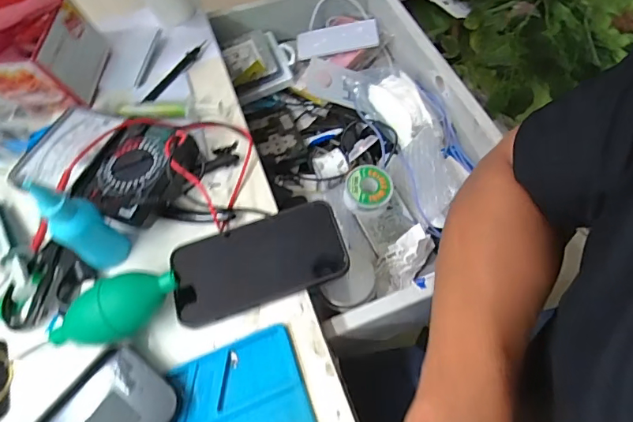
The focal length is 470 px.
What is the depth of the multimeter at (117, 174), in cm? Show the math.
Endpoints: (37, 141), (183, 191)
True size: about 15.1 cm
Size in the image = sqrt((183 - 37)^2 + (191 - 141)^2) = 154 px
Distance = focal length * true size / size in the image = 470 * 15.1 / 154 = 46.1 cm
